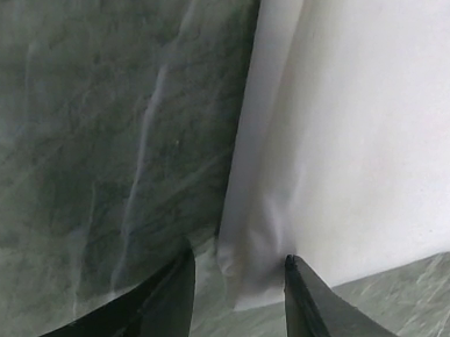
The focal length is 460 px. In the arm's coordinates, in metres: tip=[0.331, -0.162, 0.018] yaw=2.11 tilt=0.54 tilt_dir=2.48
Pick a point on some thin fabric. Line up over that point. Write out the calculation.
Thin fabric: pixel (436, 99)
Going straight down, the gripper lands at: (235, 261)
Error right in the image ≈ 0.072 m
Error up in the image ≈ 0.043 m
Image right, in the arm's axes = (cos(yaw), sin(yaw)) = (cos(2.11), sin(2.11)) = (-0.513, 0.858)
Image up, in the arm's axes = (-sin(yaw), cos(yaw)) = (-0.858, -0.513)
Move = error right × image right + error up × image up = 0.072 × (-0.513, 0.858) + 0.043 × (-0.858, -0.513) = (-0.074, 0.040) m
Target = tip + move = (0.331, -0.162) + (-0.074, 0.040) = (0.257, -0.122) m
Length of the move = √((-0.074)² + 0.040²) = 0.084 m
Lined up before the move (within 0.02 m)? 0.084 ≥ 0.02, so no
